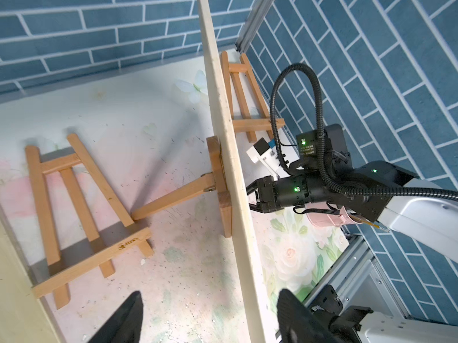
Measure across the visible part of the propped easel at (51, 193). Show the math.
Physical span: about 24.1 cm
Edges: (25, 148), (94, 267)
Span in the image = sqrt((94 - 25)^2 + (267 - 148)^2) = 138 px
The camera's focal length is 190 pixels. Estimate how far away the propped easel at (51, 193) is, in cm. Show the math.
Depth = focal length * physical span / span in the image = 190 * 24.1 / 138 = 33.2 cm
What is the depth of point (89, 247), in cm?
37.4
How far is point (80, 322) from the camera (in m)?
0.343
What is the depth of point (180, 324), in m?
0.398
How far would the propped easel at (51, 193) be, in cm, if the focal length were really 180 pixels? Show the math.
Depth = focal length * physical span / span in the image = 180 * 24.1 / 138 = 31.4 cm
